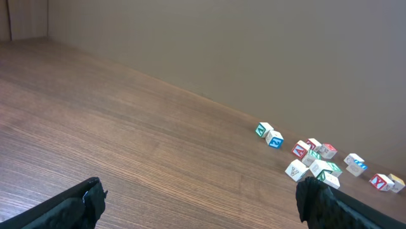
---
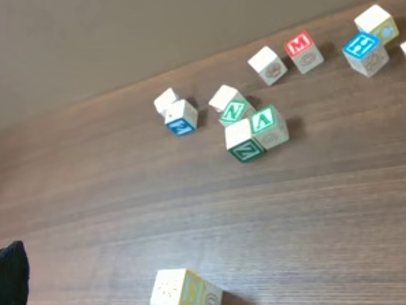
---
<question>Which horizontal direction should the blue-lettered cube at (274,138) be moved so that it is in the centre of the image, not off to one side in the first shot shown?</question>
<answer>Left</answer>
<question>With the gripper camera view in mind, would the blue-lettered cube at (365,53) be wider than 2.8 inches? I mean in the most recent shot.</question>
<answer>No</answer>
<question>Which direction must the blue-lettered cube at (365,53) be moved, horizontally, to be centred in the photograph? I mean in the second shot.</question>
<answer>Left</answer>
